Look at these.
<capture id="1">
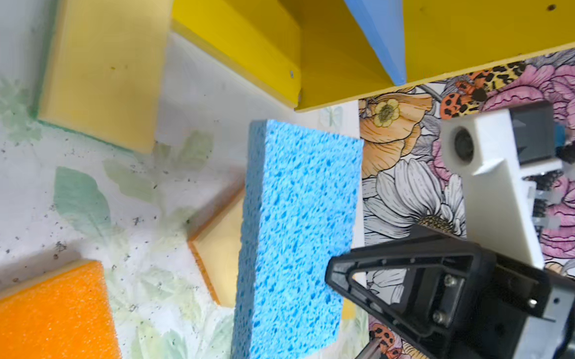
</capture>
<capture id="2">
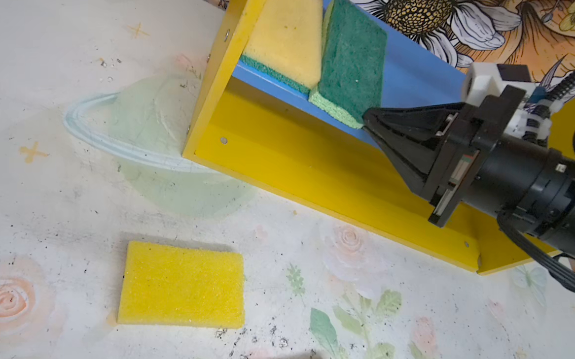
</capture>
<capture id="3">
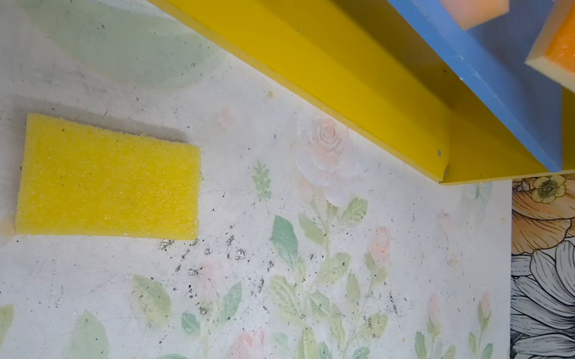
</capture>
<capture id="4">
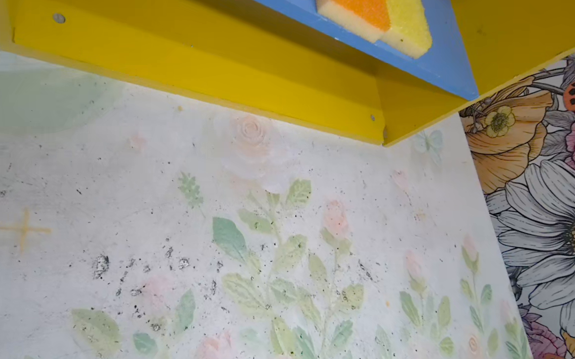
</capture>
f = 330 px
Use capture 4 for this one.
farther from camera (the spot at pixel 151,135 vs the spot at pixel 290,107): The spot at pixel 290,107
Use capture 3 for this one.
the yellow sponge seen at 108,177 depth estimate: 0.210 m
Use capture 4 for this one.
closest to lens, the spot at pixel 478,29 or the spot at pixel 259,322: The spot at pixel 259,322
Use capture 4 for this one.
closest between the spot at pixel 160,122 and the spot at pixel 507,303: The spot at pixel 160,122
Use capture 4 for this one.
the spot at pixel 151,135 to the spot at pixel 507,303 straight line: 0.687 m
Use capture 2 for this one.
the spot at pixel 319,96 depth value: 0.306 m
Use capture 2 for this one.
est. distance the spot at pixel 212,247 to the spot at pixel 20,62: 0.276 m
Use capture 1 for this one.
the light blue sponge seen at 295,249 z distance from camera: 0.170 m
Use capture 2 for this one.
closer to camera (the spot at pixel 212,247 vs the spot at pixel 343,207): The spot at pixel 212,247
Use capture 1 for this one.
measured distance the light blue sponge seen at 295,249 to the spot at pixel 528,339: 0.117 m
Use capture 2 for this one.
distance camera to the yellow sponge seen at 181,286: 0.295 m
